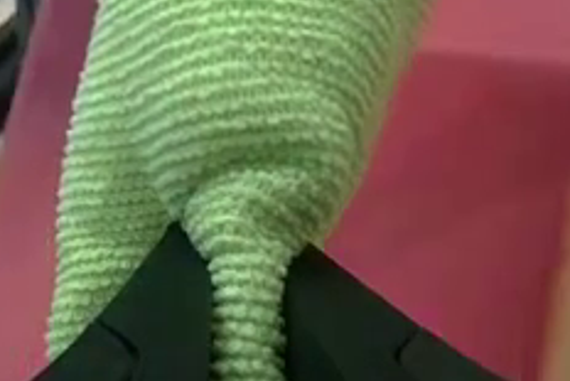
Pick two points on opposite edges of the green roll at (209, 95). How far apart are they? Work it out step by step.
Physical size: about 3.8 cm
Opposite edges: (87, 68), (375, 132)
Size in the image = sqrt((375 - 87)^2 + (132 - 68)^2) = 295 px
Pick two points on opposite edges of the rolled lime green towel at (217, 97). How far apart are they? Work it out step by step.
Physical size: about 3.8 cm
Opposite edges: (87, 69), (375, 131)
Size in the image = sqrt((375 - 87)^2 + (131 - 69)^2) = 295 px
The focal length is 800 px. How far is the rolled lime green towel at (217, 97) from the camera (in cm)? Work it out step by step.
Depth = focal length * physical size / size in the image = 800 * 3.8 / 295 = 10.3 cm
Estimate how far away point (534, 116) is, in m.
0.18
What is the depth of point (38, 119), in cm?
22.1
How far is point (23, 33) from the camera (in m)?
0.24
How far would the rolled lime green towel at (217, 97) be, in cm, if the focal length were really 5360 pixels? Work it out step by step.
Depth = focal length * physical size / size in the image = 5360 * 3.8 / 295 = 69.0 cm
